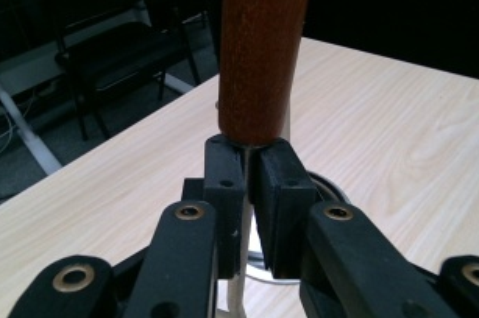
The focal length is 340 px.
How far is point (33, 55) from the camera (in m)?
1.403
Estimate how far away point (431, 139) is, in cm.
40.2
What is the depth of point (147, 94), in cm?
172.5
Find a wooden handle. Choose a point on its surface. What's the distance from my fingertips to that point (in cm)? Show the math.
Where the fingertips would meet: at (251, 168), depth ≈ 11.2 cm
Wooden handle: at (264, 8), depth ≈ 7.6 cm
Forward = object depth - fingertip depth = 7.6 - 11.2 = -3.6 cm
Right of the fingertips ≈ 0.0 cm
Down from the fingertips ≈ -3.7 cm
Total distance = √(forward² + right² + down²) = √((-3.6)² + 0.0² + (-3.7)²) = 5.2 cm
